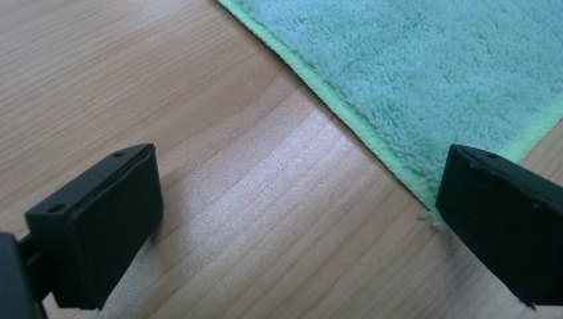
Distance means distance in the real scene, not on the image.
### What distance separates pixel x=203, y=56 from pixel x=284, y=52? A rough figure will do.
approximately 34mm

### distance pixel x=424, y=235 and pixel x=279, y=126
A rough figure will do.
approximately 62mm

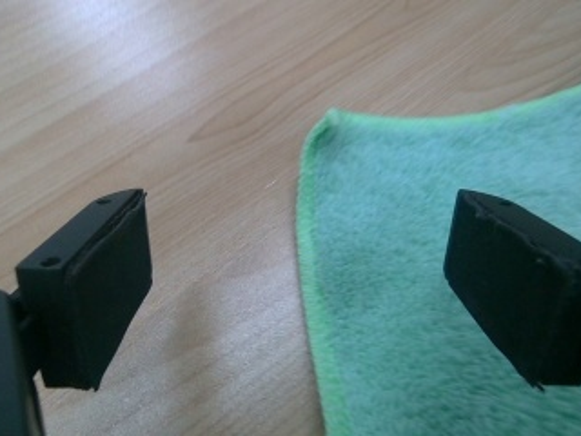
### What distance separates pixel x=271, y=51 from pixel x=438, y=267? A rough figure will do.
approximately 118mm

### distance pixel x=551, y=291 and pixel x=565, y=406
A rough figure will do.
approximately 53mm

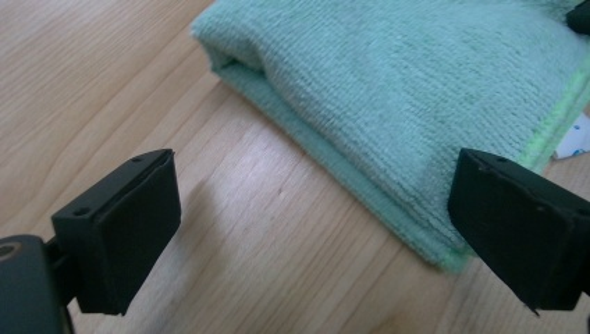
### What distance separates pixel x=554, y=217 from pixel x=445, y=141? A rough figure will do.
approximately 43mm

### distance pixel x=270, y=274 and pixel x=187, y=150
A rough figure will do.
approximately 54mm

